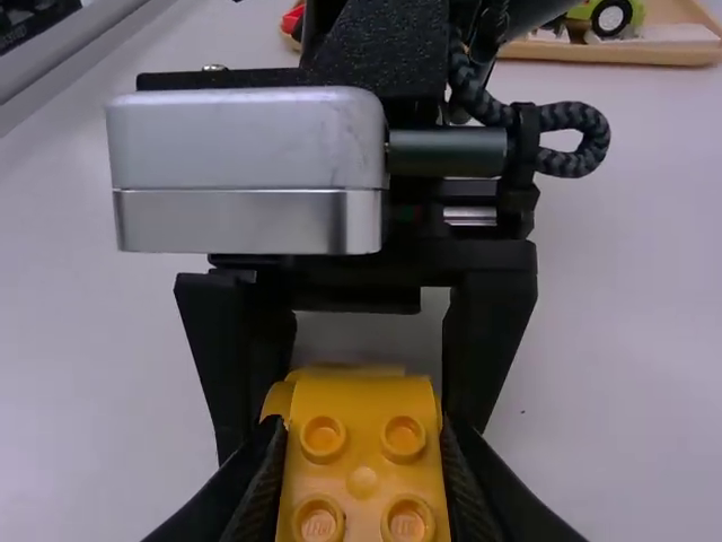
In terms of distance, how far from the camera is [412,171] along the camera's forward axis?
8.5 cm

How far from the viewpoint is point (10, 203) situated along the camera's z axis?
0.26m

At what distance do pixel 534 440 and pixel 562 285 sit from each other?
0.08m

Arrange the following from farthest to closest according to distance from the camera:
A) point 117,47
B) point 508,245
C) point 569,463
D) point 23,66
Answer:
point 117,47 → point 23,66 → point 569,463 → point 508,245

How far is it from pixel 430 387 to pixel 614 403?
106 millimetres

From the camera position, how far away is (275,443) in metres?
0.08

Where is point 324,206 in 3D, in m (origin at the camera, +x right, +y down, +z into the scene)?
(-0.006, -0.011, 0.070)

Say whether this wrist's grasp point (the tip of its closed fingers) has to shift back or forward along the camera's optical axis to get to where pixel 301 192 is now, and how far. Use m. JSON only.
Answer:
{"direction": "back", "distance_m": 0.025}

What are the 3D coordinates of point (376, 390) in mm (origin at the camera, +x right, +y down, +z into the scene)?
(3, 25, 96)

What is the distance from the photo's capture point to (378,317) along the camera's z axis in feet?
0.64

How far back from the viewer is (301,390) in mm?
98

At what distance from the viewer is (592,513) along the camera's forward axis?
139 mm

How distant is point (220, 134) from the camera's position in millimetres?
70

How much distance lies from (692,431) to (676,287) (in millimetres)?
71

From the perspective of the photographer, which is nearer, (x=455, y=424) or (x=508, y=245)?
(x=455, y=424)

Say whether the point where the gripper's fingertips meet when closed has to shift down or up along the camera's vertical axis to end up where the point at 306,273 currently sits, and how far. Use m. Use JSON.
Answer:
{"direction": "up", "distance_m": 0.035}

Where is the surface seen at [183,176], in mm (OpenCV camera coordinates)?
(-29, -16, 72)

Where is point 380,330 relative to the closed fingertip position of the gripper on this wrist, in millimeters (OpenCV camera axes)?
(7, -12, 94)

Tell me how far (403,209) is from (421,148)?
1.64 inches

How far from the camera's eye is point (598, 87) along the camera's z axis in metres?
0.33

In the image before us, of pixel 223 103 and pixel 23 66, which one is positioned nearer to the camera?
pixel 223 103

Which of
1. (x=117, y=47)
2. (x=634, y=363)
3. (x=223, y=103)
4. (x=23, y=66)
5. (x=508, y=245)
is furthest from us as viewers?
(x=117, y=47)

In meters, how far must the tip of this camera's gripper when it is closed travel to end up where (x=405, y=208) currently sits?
0.06

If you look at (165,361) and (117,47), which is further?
(117,47)

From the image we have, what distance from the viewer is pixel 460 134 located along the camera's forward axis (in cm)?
8.4
